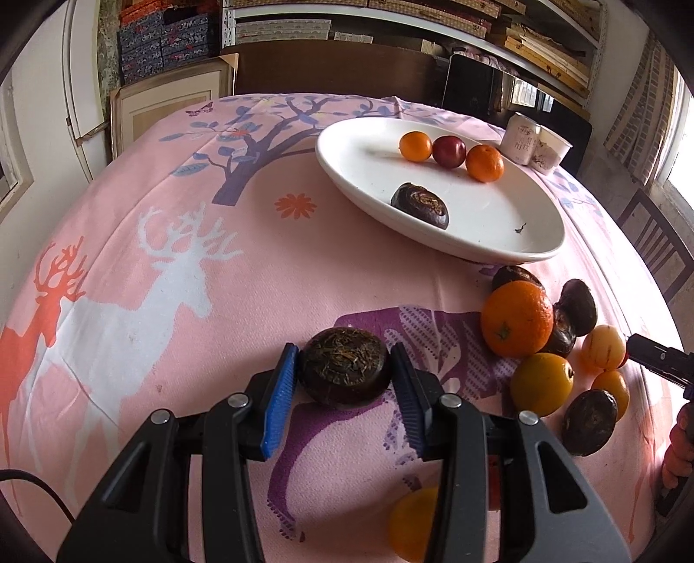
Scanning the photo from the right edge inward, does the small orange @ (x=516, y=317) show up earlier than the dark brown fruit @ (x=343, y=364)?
yes
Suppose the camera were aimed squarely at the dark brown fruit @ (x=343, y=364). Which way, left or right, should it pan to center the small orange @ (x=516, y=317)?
right
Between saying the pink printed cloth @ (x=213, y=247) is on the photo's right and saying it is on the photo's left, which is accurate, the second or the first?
the second
